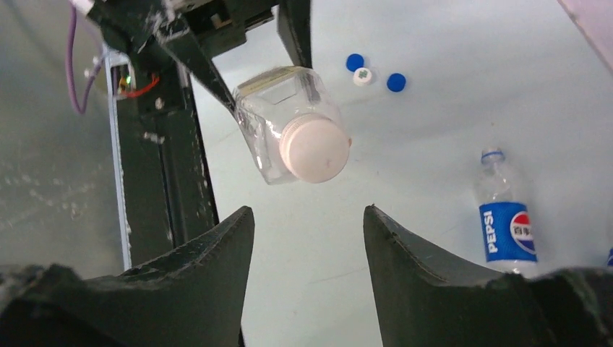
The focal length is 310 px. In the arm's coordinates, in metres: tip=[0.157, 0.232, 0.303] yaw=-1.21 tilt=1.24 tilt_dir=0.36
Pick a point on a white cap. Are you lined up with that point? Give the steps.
White cap: at (314, 142)
Spot straight below the gripper: (310, 263)
Error right in the picture ~ 0.004 m
Error up in the picture ~ 0.044 m
Picture right, in the arm's axes = (cos(yaw), sin(yaw)) = (cos(-1.21), sin(-1.21)) = (0.353, -0.936)
Picture up, in the arm's axes = (-sin(yaw), cos(yaw)) = (0.936, 0.353)
Move = error right * picture right + error up * picture up = 0.004 * (0.353, -0.936) + 0.044 * (0.936, 0.353) = (0.043, 0.012) m
Goal = tip + move = (0.157, 0.232) + (0.043, 0.012) = (0.200, 0.244) m
Distance to move = sqrt(0.043**2 + 0.012**2) = 0.045 m
Lined up (within 0.02 m)? 0.045 >= 0.02, so no
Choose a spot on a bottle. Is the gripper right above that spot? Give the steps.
Bottle: at (499, 188)
Spot straight below the gripper: (310, 263)
Error right in the picture ~ 0.266 m
Error up in the picture ~ 0.098 m
Picture right, in the arm's axes = (cos(yaw), sin(yaw)) = (cos(-1.21), sin(-1.21)) = (0.353, -0.936)
Picture up, in the arm's axes = (-sin(yaw), cos(yaw)) = (0.936, 0.353)
Move = error right * picture right + error up * picture up = 0.266 * (0.353, -0.936) + 0.098 * (0.936, 0.353) = (0.186, -0.214) m
Goal = tip + move = (0.157, 0.232) + (0.186, -0.214) = (0.343, 0.018) m
Distance to move = sqrt(0.186**2 + (-0.214)**2) = 0.284 m
Lined up (within 0.02 m)? 0.284 >= 0.02, so no
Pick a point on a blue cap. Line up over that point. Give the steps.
Blue cap: at (354, 63)
Spot straight below the gripper: (310, 263)
Error right in the picture ~ 0.077 m
Error up in the picture ~ 0.326 m
Picture right, in the arm's axes = (cos(yaw), sin(yaw)) = (cos(-1.21), sin(-1.21)) = (0.353, -0.936)
Picture up, in the arm's axes = (-sin(yaw), cos(yaw)) = (0.936, 0.353)
Move = error right * picture right + error up * picture up = 0.077 * (0.353, -0.936) + 0.326 * (0.936, 0.353) = (0.332, 0.043) m
Goal = tip + move = (0.157, 0.232) + (0.332, 0.043) = (0.489, 0.275) m
Distance to move = sqrt(0.332**2 + 0.043**2) = 0.335 m
Lined up before the move (within 0.02 m)? 0.335 >= 0.02, so no
